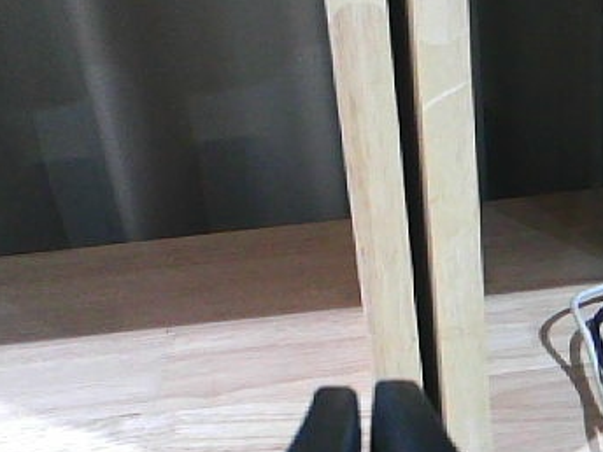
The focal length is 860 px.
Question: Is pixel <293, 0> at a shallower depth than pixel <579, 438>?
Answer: No.

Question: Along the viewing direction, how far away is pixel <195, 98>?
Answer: About 645 mm.

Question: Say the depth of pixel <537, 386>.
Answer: About 397 mm.

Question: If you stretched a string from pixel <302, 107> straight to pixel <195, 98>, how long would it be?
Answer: About 78 mm.

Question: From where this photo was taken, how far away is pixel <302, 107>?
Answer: About 647 mm.

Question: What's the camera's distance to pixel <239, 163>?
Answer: About 661 mm.

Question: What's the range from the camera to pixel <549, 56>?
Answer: About 621 mm.

